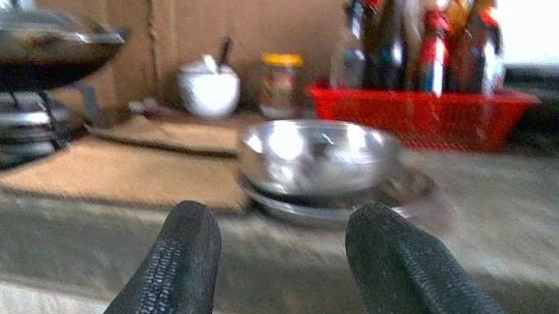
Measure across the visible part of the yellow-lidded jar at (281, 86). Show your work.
True size ≈ 7.0 cm
Endpoints: (260, 85), (298, 87)
Apparent size = √((298 - 260)² + (87 - 85)²) = 38 px
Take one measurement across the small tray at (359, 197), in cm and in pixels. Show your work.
True size ≈ 15.8 cm
Endpoints: (258, 203), (436, 193)
Apparent size = √((436 - 258)² + (203 - 193)²) = 178 px
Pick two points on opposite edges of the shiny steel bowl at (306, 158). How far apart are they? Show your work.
True size ≈ 13.4 cm
Endpoints: (239, 158), (397, 158)
Apparent size = 397 - 239 = 158 px
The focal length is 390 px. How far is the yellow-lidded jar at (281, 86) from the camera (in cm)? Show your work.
Depth = focal length × true size / apparent size = 390 × 7.0 / 38 = 71.8 cm
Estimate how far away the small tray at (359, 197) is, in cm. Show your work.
Depth = focal length × true size / apparent size = 390 × 15.8 / 178 = 34.6 cm
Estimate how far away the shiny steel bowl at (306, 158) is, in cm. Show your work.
Depth = focal length × true size / apparent size = 390 × 13.4 / 158 = 33.1 cm
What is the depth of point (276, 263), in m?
0.31
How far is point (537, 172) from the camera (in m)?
0.48
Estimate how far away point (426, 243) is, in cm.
7.4
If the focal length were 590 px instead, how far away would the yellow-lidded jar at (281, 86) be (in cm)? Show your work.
Depth = focal length × true size / apparent size = 590 × 7.0 / 38 = 108.7 cm
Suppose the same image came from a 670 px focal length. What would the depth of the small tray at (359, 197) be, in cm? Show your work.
Depth = focal length × true size / apparent size = 670 × 15.8 / 178 = 59.5 cm
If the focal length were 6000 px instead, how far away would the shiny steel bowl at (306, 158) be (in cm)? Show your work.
Depth = focal length × true size / apparent size = 6000 × 13.4 / 158 = 508.9 cm
